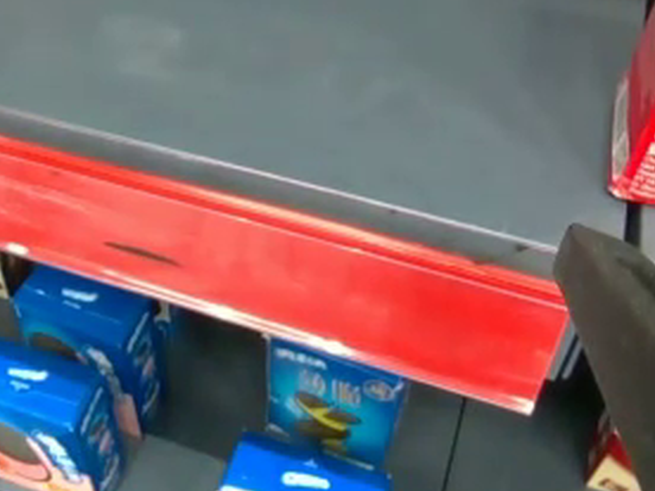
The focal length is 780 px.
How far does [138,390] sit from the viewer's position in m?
0.584

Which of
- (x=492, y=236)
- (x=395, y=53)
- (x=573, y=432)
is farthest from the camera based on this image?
(x=573, y=432)

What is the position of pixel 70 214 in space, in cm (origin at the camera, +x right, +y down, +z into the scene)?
(-8.6, -1.0, 25.1)

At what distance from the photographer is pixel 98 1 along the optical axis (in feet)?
0.993

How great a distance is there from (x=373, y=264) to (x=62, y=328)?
371 millimetres

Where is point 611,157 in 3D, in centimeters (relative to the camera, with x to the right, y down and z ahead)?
(8.5, -2.6, 25.1)

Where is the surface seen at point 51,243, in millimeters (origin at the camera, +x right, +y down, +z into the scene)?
(-96, -1, 259)

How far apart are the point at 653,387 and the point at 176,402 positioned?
574mm

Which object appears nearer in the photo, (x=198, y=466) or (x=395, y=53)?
(x=395, y=53)

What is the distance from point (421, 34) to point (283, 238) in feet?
0.353

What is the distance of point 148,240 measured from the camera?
24.8cm

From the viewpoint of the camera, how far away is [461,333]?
233 millimetres

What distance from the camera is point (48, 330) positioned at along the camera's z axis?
0.541 m

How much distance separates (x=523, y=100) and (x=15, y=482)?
50.2 cm

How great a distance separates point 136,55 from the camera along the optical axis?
0.914 ft

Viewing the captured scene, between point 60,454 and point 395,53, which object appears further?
point 60,454

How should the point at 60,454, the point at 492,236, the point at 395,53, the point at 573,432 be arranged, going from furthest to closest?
1. the point at 573,432
2. the point at 60,454
3. the point at 395,53
4. the point at 492,236

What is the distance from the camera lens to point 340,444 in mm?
581

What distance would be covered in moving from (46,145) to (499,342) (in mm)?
158

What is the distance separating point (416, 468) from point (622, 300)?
0.528 m

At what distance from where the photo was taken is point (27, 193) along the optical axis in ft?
0.825

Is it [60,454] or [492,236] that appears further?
[60,454]

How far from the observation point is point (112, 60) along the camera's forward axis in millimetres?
276
